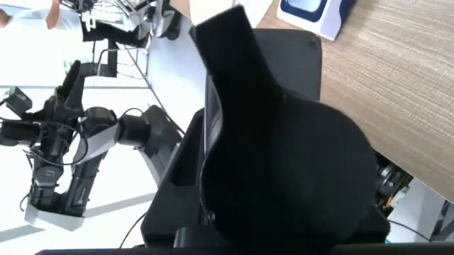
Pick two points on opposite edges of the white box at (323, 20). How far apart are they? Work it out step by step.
Physical size: about 8.8 cm
Endpoints: (283, 20), (345, 20)
Size in the image = 345 - 283 = 62 px
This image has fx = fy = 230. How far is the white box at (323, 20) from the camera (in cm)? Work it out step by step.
Depth = focal length * physical size / size in the image = 230 * 8.8 / 62 = 32.6 cm
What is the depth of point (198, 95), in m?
2.045
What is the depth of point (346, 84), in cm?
33.5
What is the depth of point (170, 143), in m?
0.549
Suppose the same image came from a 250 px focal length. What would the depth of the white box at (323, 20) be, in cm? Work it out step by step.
Depth = focal length * physical size / size in the image = 250 * 8.8 / 62 = 35.5 cm
